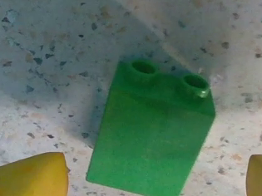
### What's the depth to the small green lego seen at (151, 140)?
It's about 3.8 in away.

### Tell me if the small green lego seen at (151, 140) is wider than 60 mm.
No

